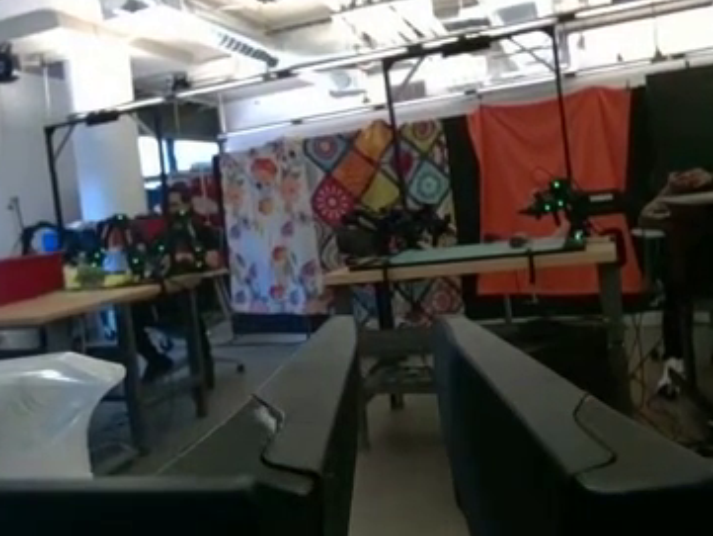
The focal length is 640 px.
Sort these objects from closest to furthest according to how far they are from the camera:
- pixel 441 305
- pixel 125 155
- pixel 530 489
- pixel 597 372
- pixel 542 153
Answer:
pixel 530 489 < pixel 597 372 < pixel 441 305 < pixel 542 153 < pixel 125 155

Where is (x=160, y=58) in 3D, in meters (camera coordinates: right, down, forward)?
(-1.752, -1.879, 5.674)

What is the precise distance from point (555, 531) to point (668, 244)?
118.70 inches

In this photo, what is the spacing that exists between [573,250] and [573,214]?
369 millimetres

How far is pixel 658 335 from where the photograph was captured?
3.422 meters

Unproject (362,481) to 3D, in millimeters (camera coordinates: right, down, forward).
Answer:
(24, 873, 2687)

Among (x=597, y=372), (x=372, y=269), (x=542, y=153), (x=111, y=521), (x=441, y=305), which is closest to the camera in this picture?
(x=111, y=521)

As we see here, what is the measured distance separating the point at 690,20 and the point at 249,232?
12.086 feet

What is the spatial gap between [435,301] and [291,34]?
2.991 m

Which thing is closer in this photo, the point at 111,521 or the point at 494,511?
the point at 111,521

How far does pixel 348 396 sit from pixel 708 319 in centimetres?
385.9

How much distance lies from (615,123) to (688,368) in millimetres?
2161

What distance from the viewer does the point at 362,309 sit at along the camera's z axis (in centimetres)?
327.0

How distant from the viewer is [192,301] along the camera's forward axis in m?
3.817

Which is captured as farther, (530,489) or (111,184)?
(111,184)

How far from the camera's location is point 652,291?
119.42 inches

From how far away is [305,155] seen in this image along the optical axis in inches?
200.22

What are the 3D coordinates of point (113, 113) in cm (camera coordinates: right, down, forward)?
(-192.7, -122.5, 503.7)

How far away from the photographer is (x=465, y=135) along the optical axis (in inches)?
185.18

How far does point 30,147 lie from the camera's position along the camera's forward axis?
5.297 metres

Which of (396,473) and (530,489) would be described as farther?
(396,473)

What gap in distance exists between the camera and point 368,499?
8.329ft

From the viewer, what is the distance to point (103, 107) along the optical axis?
5.114m
